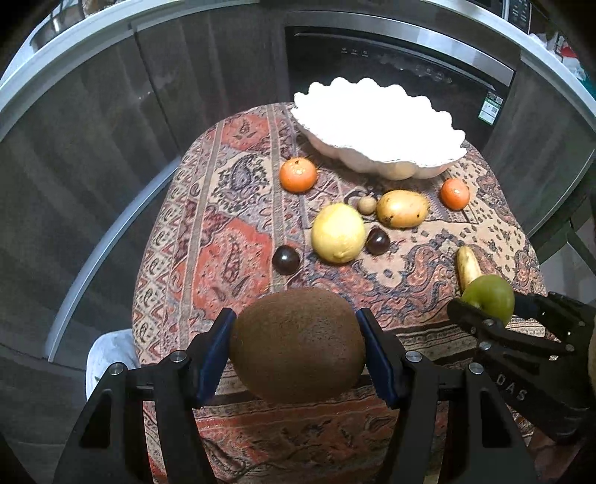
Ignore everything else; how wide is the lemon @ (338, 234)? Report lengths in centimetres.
Approx. 5.3 centimetres
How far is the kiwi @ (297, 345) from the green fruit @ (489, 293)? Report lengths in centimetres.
Approx. 14.1 centimetres
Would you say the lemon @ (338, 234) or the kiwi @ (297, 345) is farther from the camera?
The lemon
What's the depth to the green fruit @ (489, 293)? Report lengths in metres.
Approx. 0.117 metres
